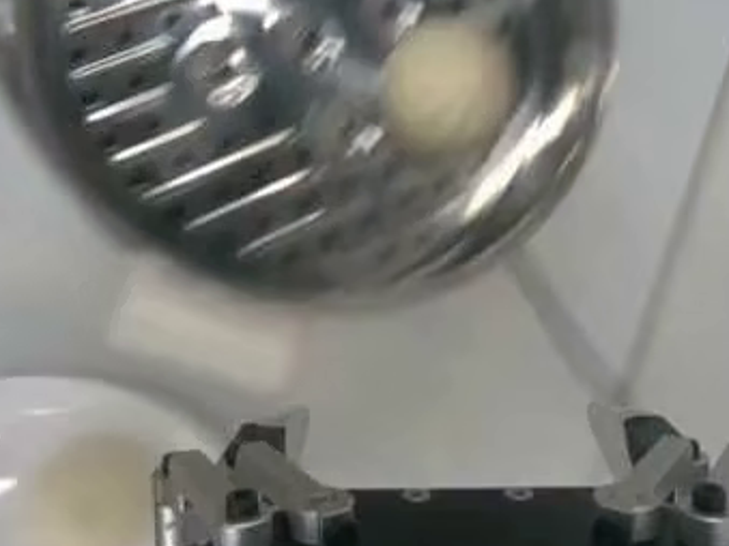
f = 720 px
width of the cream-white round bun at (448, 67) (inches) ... 2.7
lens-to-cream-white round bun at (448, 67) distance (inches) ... 14.6
